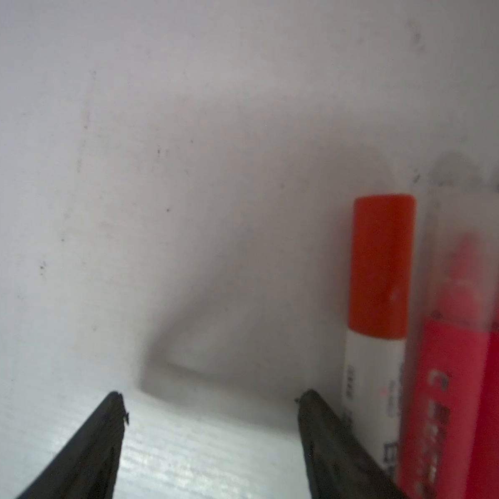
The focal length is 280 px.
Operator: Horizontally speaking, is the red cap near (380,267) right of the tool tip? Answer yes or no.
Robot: Yes.
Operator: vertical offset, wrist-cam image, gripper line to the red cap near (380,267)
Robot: 5 cm up.
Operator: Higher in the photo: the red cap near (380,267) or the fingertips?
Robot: The red cap near (380,267).
